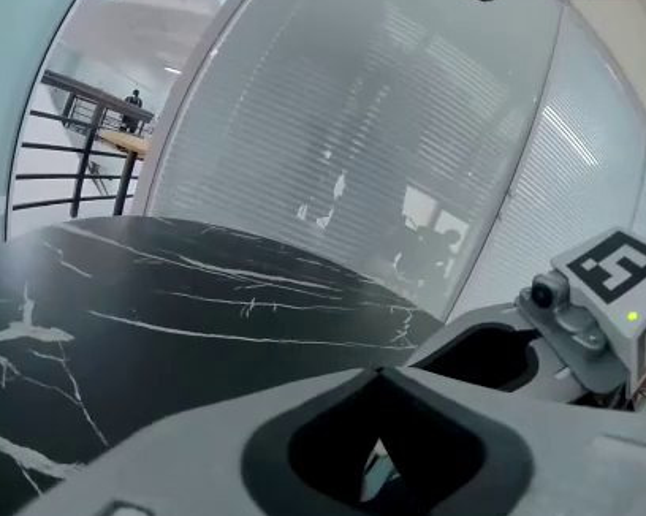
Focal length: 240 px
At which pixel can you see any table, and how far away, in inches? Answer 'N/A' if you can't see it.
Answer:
(222, 285), 13.7 inches
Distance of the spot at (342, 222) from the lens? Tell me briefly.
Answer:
28.1 inches.
